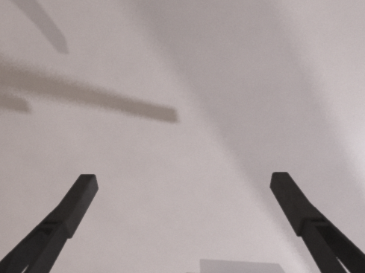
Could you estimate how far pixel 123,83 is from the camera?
15.8 cm
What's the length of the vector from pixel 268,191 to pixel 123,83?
12.9 cm
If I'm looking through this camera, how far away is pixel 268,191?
16.0 cm
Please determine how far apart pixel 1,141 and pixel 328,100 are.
24.9 cm
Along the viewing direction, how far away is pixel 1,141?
18.8 cm
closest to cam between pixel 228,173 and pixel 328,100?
Pixel 328,100
